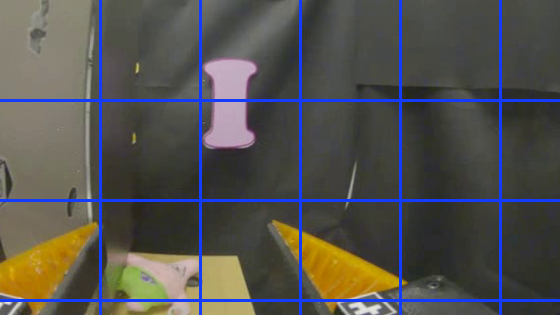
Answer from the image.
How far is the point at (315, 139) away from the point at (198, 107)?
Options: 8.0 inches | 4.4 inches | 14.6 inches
14.6 inches
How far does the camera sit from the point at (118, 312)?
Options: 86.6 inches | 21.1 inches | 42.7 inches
21.1 inches
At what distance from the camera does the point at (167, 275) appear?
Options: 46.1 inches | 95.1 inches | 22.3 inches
22.3 inches
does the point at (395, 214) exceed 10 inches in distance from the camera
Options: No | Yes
Yes
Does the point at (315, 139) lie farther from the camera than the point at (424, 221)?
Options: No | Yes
Yes
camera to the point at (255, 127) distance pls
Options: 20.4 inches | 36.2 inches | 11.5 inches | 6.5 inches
36.2 inches
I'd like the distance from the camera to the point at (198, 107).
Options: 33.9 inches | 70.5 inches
33.9 inches
